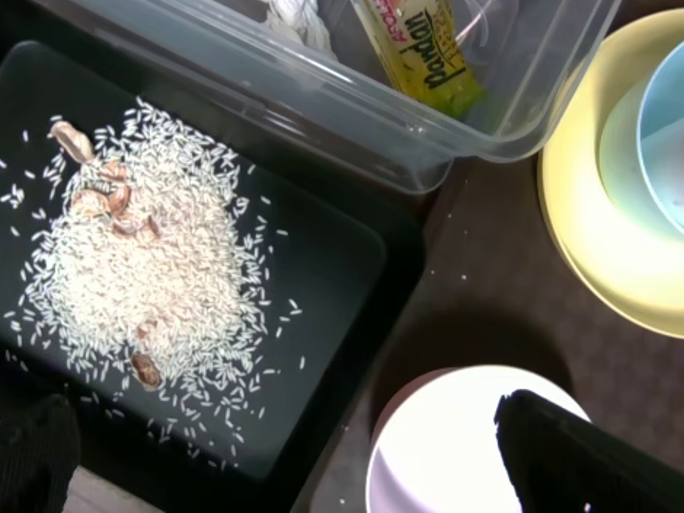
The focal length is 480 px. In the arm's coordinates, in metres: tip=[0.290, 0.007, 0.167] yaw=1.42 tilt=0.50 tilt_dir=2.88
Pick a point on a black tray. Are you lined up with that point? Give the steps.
Black tray: pixel (8, 69)
Spot straight below the gripper: (263, 324)
Gap right in the image ≈ -0.146 m
Gap up in the image ≈ 0.143 m
Image right, in the arm's axes = (cos(yaw), sin(yaw)) = (cos(1.42), sin(1.42)) = (0.150, 0.989)
Image up, in the arm's axes = (-sin(yaw), cos(yaw)) = (-0.989, 0.150)
Move = gap right × image right + gap up × image up = -0.146 × (0.150, 0.989) + 0.143 × (-0.989, 0.150) = (-0.163, -0.123) m
Goal = tip + move = (0.290, 0.007) + (-0.163, -0.123) = (0.127, -0.116) m
Length of the move = √((-0.163)² + (-0.123)²) = 0.204 m
Lined up (within 0.02 m)? 0.204 ≥ 0.02, so no
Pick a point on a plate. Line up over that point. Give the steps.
Plate: pixel (674, 286)
Spot straight below the gripper: (263, 324)
Gap right in the image ≈ 0.244 m
Gap up in the image ≈ 0.023 m
Image right, in the arm's axes = (cos(yaw), sin(yaw)) = (cos(1.42), sin(1.42)) = (0.150, 0.989)
Image up, in the arm's axes = (-sin(yaw), cos(yaw)) = (-0.989, 0.150)
Move = gap right × image right + gap up × image up = 0.244 × (0.150, 0.989) + 0.023 × (-0.989, 0.150) = (0.014, 0.245) m
Goal = tip + move = (0.290, 0.007) + (0.014, 0.245) = (0.304, 0.252) m
Length of the move = √(0.014² + 0.245²) = 0.245 m
Lined up already (within 0.02 m)? 0.245 ≥ 0.02, so no
